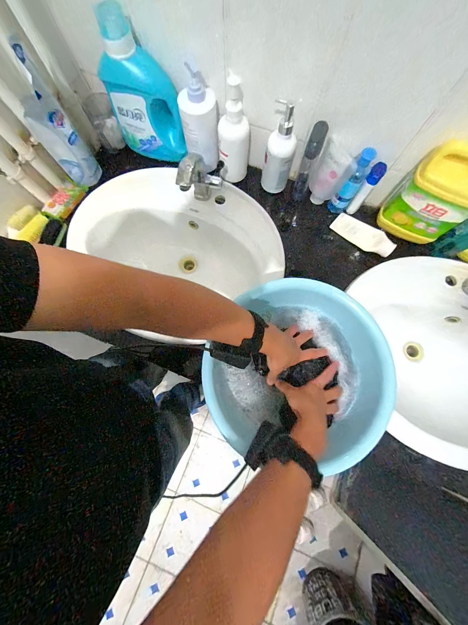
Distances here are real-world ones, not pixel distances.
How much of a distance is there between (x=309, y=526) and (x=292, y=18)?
1650mm

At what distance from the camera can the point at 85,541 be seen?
300 millimetres

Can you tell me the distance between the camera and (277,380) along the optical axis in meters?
0.488

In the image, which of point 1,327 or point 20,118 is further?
point 20,118

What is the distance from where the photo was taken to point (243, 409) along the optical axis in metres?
0.489

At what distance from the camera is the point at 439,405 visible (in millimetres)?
633

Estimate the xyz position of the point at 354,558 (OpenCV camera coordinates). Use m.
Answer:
(0.521, 1.063, 1.034)

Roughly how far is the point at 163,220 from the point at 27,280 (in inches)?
18.02

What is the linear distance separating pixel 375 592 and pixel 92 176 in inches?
60.72

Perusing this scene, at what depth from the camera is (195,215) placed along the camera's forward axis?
2.083ft

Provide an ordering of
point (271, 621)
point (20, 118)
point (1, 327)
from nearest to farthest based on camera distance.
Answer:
point (1, 327) < point (20, 118) < point (271, 621)

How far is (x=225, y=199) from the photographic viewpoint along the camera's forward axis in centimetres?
62.3

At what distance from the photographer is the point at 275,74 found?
457 millimetres

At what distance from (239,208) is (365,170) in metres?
0.290

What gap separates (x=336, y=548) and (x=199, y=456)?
29.30 inches

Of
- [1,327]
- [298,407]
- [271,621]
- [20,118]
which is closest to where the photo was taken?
[1,327]

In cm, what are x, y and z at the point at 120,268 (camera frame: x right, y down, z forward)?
(-12.1, -4.7, 25.4)

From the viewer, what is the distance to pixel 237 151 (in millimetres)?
588

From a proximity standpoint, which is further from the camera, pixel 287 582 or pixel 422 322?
pixel 287 582

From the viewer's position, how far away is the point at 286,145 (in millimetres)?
516

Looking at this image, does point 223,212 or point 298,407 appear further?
point 223,212

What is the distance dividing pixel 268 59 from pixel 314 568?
1.775 metres

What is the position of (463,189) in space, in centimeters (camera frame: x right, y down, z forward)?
(43.2, -23.1, 45.0)
